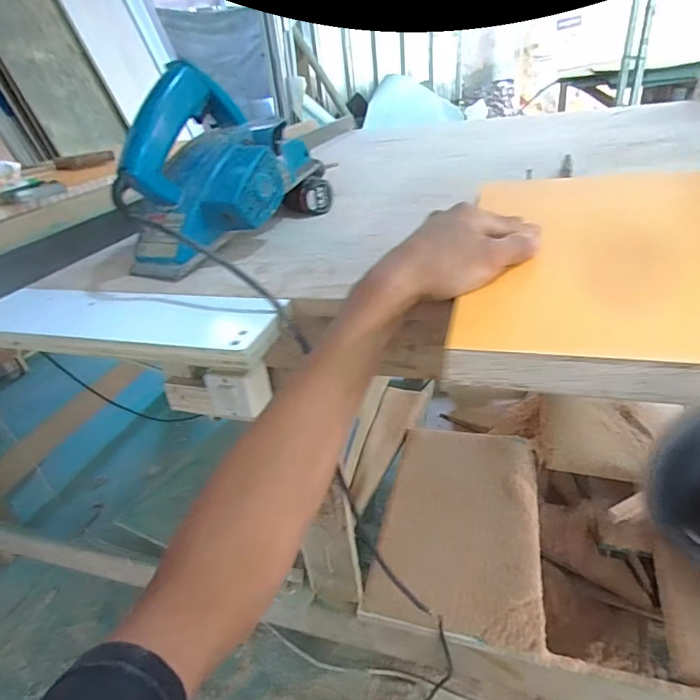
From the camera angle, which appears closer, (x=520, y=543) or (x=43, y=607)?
(x=520, y=543)

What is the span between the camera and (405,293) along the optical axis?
312 millimetres

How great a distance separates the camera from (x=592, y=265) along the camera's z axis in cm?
57.4

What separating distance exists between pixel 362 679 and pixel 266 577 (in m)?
0.738

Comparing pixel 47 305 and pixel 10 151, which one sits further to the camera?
pixel 10 151

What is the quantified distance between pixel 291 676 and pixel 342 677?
0.314ft

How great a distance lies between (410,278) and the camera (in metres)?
0.310

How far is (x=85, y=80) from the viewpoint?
7.369 feet

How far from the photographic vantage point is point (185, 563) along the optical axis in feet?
0.901

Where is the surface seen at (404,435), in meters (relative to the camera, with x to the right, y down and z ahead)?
(0.131, 0.205, 1.092)

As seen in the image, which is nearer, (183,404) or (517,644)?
(183,404)

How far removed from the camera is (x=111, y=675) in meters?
0.221

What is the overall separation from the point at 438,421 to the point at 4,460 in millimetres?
1193

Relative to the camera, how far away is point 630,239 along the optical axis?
551mm

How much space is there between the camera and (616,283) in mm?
564

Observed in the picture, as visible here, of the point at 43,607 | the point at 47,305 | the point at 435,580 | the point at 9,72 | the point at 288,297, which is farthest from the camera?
the point at 9,72

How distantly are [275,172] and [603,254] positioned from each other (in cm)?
40.8

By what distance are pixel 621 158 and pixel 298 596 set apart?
90.3 centimetres

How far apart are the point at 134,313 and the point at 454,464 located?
0.746m

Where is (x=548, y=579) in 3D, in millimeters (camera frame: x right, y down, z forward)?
(406, 467, 930)

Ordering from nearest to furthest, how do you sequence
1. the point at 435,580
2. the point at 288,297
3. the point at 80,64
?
the point at 288,297
the point at 435,580
the point at 80,64

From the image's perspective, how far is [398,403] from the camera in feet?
3.858

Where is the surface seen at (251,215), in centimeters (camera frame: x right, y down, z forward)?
(-9.9, -13.5, 46.0)
